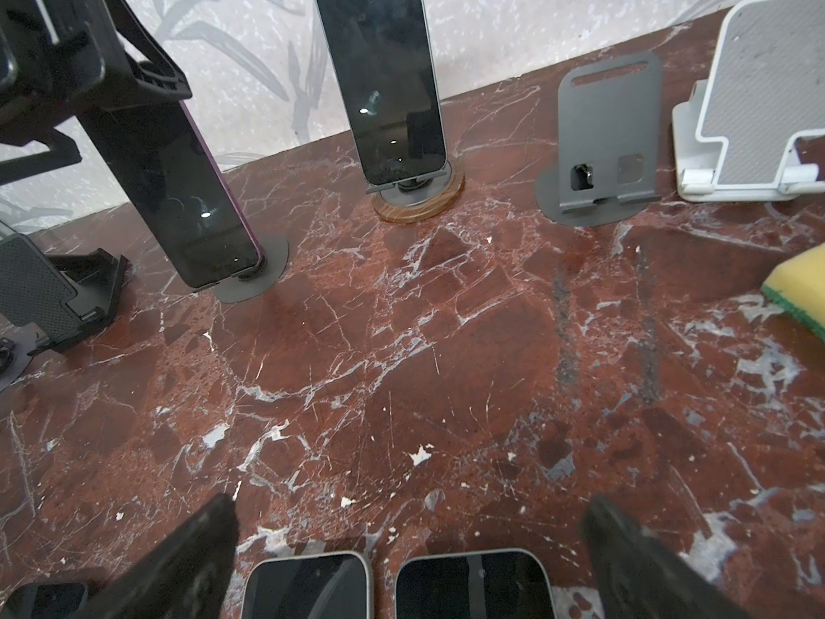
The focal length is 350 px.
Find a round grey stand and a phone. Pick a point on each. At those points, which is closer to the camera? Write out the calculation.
Round grey stand: pixel (233, 289), depth ≈ 34.4 cm
Phone: pixel (374, 31), depth ≈ 24.1 cm
Comparison: 24.1 < 34.4
Answer: phone
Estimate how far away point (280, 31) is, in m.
0.416
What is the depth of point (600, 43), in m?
0.422
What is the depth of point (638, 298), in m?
0.221
